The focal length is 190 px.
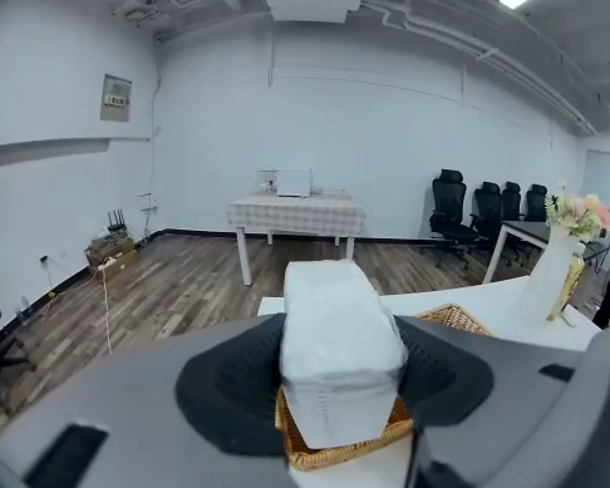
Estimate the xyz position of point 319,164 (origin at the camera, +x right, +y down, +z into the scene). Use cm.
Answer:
(15.9, -96.7, 218.6)

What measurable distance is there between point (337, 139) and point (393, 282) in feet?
5.75

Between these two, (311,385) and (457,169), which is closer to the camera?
(311,385)

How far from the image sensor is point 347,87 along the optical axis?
1783 mm

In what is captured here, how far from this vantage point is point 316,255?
2.21 meters

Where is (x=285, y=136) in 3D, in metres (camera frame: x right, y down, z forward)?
(-0.268, -1.297, 2.096)

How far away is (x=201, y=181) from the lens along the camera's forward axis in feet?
7.89

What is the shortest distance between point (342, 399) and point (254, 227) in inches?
57.60

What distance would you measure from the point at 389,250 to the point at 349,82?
219.2 centimetres

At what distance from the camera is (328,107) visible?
1.91m

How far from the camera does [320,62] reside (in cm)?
168.9

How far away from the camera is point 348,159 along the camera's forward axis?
2121 mm

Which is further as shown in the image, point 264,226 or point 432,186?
point 432,186

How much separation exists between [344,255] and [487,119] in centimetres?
290.5

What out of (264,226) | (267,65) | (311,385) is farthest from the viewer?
(267,65)

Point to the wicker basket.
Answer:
(343,453)

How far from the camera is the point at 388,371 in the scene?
0.07 meters

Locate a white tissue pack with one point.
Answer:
[337,330]

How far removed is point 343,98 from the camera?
1843mm
